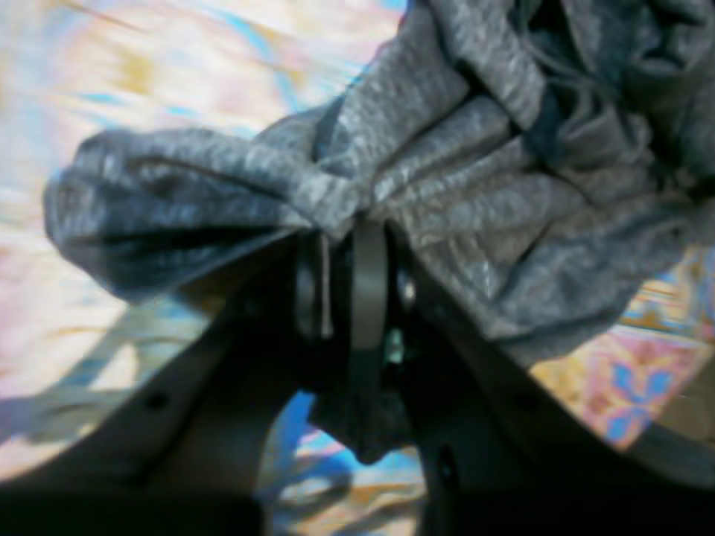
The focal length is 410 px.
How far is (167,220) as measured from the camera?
113mm

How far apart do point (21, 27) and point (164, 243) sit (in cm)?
7.9

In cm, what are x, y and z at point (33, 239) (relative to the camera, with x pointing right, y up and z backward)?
(-10.4, 0.9, -12.7)

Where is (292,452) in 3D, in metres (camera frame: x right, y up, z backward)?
(-0.028, -0.079, -0.172)

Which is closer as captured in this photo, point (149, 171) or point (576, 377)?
point (149, 171)

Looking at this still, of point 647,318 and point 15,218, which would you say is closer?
point 15,218

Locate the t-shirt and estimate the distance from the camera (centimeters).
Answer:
(479, 172), 16.0 centimeters

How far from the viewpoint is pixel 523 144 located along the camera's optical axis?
0.557 ft

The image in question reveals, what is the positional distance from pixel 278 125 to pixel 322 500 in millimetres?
162

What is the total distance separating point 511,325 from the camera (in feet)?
0.579

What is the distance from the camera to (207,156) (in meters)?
0.111

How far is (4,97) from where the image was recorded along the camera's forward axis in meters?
0.120

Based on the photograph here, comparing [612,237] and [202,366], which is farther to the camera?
[612,237]

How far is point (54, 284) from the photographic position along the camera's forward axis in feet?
0.431

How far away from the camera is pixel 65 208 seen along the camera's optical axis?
0.376 ft

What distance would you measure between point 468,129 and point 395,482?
16.3cm

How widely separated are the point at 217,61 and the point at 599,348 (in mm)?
244

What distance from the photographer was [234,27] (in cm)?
14.1
